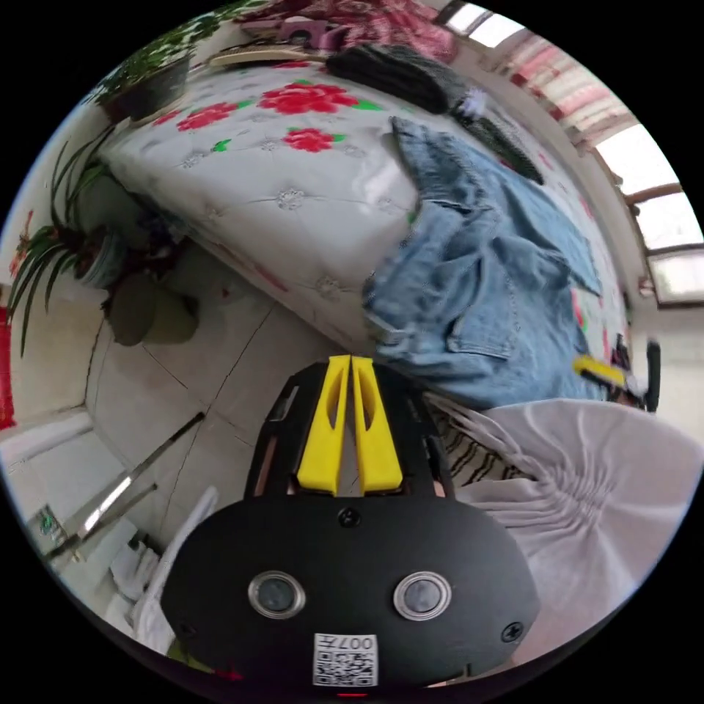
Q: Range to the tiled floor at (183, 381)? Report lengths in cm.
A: Around 91.8cm.
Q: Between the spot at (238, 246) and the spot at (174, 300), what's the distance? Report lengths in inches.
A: Around 31.6in.
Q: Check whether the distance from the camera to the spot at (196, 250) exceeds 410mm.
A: Yes.
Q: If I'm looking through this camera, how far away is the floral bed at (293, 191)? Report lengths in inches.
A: Around 8.3in.
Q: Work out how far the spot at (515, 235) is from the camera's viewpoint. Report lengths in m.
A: Around 0.266m.
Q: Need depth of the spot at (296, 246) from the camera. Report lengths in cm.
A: Around 22.8cm.
